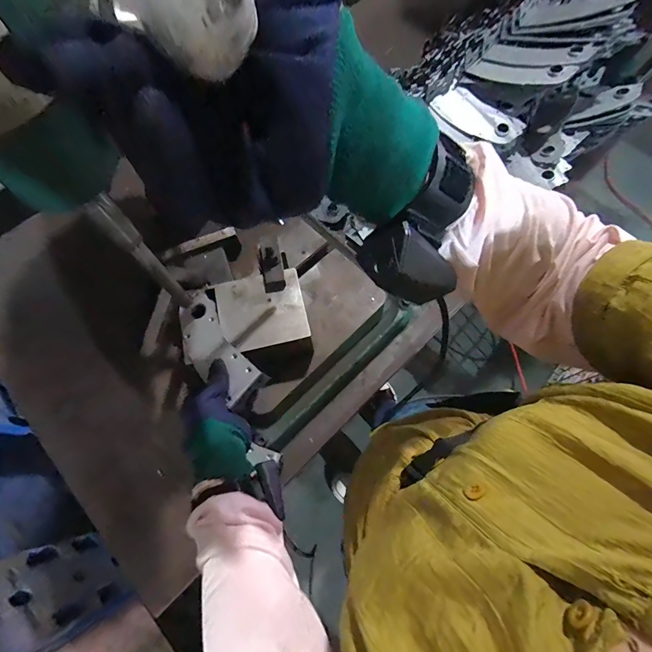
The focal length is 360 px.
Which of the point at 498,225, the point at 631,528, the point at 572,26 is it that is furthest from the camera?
the point at 572,26

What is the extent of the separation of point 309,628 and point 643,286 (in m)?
0.38

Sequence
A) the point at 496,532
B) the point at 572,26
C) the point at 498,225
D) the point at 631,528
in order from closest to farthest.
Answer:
the point at 631,528, the point at 496,532, the point at 498,225, the point at 572,26

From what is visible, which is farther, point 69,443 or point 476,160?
point 69,443

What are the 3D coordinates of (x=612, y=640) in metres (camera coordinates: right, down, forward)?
(0.115, 0.126, 0.145)

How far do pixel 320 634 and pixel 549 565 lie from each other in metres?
0.25

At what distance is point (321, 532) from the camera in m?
1.15

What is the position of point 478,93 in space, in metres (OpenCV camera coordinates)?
(0.291, -0.442, 0.691)

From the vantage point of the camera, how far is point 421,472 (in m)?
0.35

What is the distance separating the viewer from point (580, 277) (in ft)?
0.85

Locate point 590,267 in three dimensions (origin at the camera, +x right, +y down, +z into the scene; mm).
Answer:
(187, -41, 257)

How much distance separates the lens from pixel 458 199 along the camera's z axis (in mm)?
207

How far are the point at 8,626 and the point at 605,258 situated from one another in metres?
0.85

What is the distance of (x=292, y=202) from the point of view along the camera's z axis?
18.3 centimetres

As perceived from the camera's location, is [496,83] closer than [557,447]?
No

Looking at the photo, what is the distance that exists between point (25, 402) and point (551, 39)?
1137mm

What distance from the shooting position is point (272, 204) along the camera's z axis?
0.605ft

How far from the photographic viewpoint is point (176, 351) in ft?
1.66

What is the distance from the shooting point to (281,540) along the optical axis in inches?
15.89

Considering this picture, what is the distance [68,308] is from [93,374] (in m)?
0.14

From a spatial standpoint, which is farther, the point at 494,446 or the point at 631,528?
the point at 494,446

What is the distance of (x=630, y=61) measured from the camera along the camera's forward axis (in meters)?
0.78

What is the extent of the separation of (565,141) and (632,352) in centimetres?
65.0
